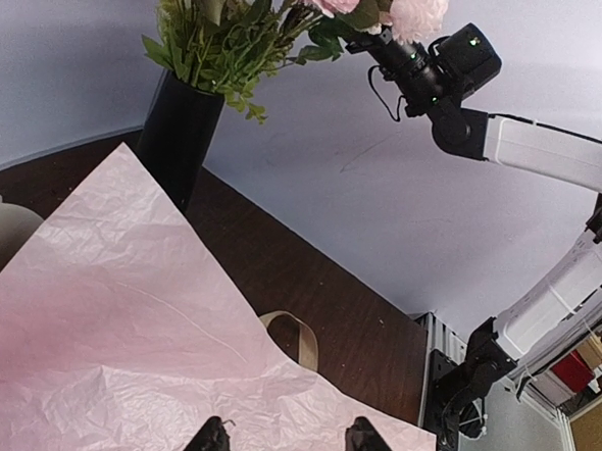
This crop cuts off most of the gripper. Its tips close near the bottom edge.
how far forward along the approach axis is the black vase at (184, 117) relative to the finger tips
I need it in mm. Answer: roughly 307 mm
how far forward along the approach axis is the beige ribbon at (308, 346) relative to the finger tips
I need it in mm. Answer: roughly 286 mm
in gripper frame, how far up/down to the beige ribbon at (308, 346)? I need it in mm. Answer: down: 201 mm
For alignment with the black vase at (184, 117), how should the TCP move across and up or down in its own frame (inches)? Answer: left: 4.4 in / up: 3.2 in
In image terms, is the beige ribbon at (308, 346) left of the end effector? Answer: no
